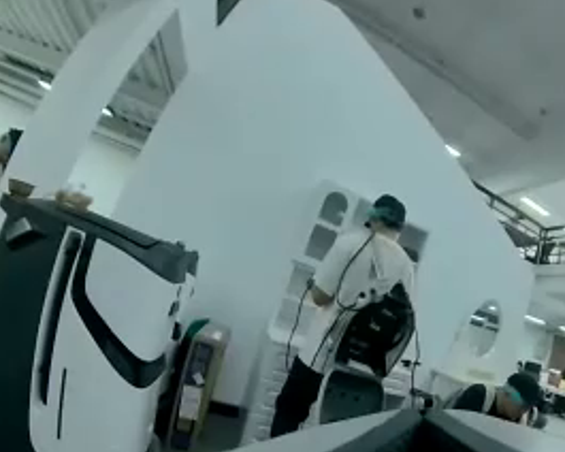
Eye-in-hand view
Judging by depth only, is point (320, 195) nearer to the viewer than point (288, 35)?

yep

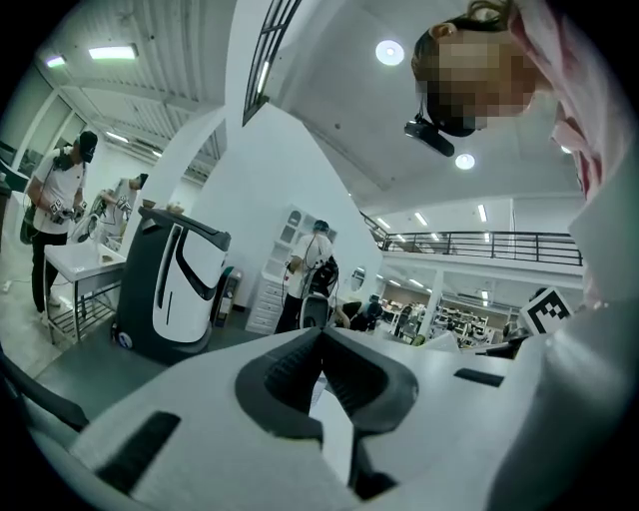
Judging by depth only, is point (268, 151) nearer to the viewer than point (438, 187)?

yep

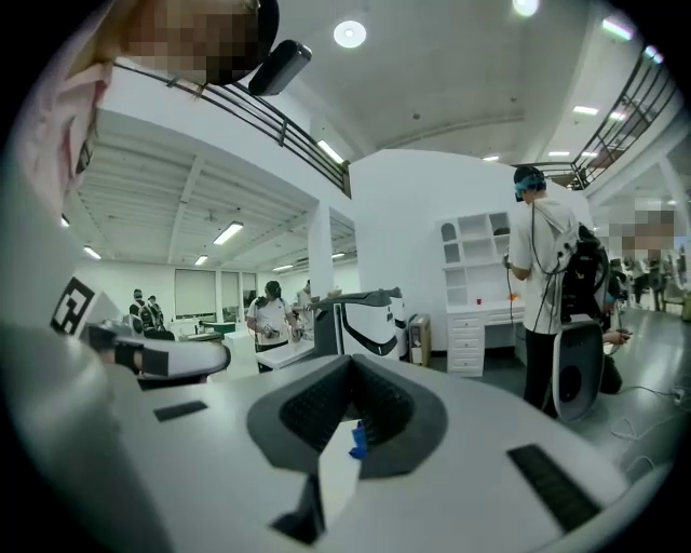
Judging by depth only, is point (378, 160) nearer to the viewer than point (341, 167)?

yep

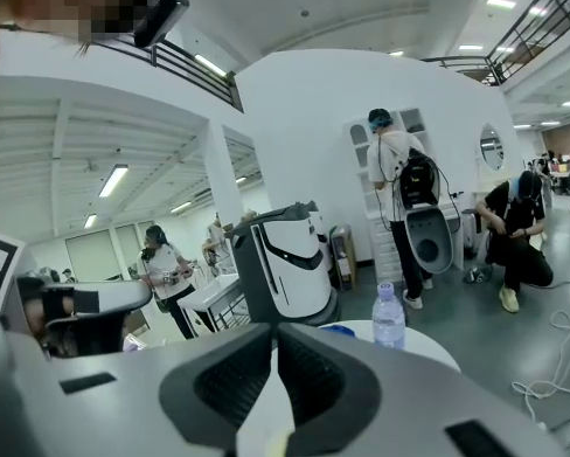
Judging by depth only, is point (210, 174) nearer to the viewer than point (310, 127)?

yep

